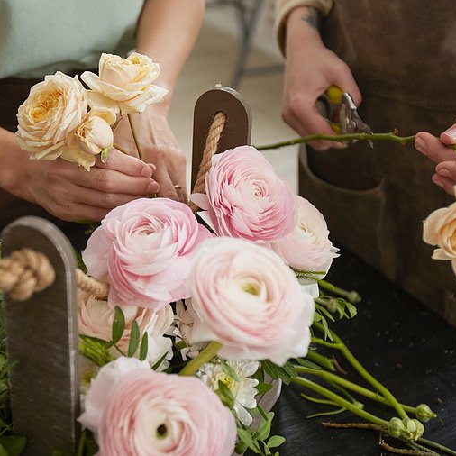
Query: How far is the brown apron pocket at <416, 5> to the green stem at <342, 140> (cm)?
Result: That's roughly 29.2cm.
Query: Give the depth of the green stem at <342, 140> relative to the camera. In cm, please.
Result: About 104.2cm from the camera.
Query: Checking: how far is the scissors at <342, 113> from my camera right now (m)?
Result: The scissors at <342, 113> sits about 1.288m away.
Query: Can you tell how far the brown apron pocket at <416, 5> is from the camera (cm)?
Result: 125.1cm from the camera.
